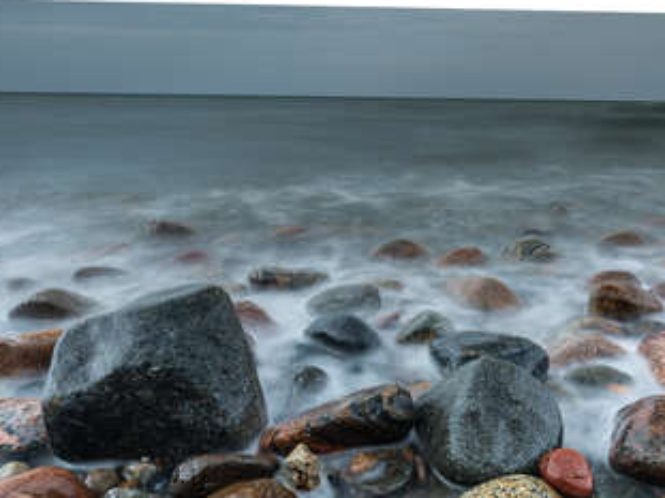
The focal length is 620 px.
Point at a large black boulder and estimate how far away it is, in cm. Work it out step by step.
Pixel: (155, 381)
Opposite edges: (43, 405), (251, 360)
Apparent span = √((251 − 43)² + (405 − 360)²) = 213 px
Real span ≈ 32.9 cm
Depth = focal length × real span ÷ apparent span = 620 × 32.9 ÷ 213 = 95.8 cm
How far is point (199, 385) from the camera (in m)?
0.958
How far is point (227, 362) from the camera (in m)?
0.996
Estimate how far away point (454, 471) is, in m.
0.927
